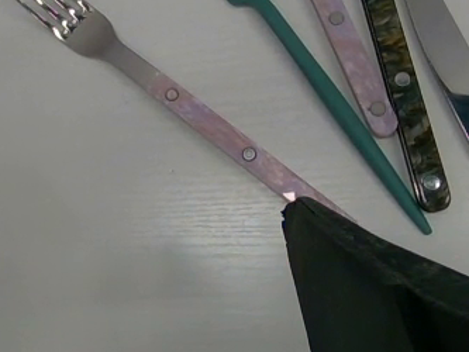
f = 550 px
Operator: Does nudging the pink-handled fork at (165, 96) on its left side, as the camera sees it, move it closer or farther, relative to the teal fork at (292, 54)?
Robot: closer
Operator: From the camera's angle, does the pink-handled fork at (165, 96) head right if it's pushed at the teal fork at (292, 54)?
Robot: yes
